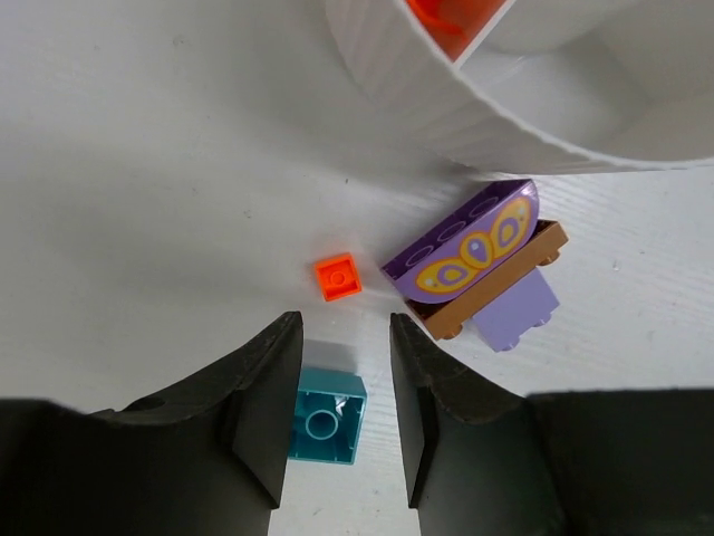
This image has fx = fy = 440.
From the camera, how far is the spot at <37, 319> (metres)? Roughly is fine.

0.17 metres.

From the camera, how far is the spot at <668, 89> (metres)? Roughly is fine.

0.16 metres.

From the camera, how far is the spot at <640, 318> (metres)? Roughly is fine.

0.21 metres.

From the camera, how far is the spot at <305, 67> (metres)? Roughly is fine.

0.17 metres.

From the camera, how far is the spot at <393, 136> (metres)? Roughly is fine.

0.18 metres.

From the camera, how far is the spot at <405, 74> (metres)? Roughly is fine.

0.11 metres.

